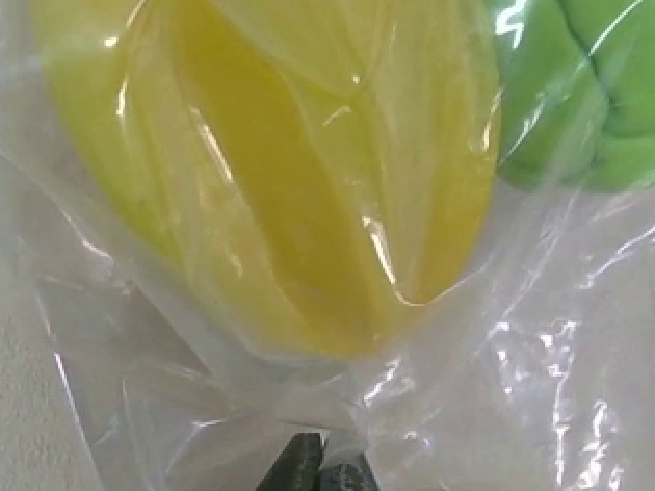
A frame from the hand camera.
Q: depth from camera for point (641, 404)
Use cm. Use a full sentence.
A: From where the picture was taken, point (641, 404) is about 19.7 centimeters away.
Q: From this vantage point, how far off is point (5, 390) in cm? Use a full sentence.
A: The picture puts point (5, 390) at a depth of 14.9 centimeters.
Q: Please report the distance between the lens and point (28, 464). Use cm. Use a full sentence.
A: Judging by eye, point (28, 464) is 15.1 centimeters from the camera.
